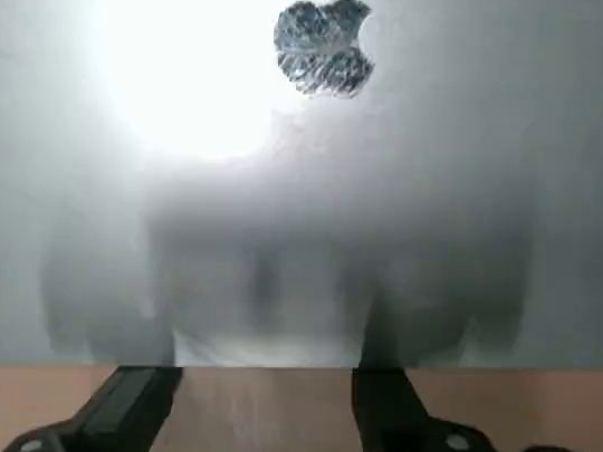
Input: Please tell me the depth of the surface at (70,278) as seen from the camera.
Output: approx. 0.121 m
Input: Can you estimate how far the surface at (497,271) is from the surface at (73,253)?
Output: approx. 0.117 m
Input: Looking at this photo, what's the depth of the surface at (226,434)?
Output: approx. 0.157 m
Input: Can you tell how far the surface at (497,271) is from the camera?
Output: approx. 0.118 m
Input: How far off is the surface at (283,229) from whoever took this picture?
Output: approx. 0.116 m
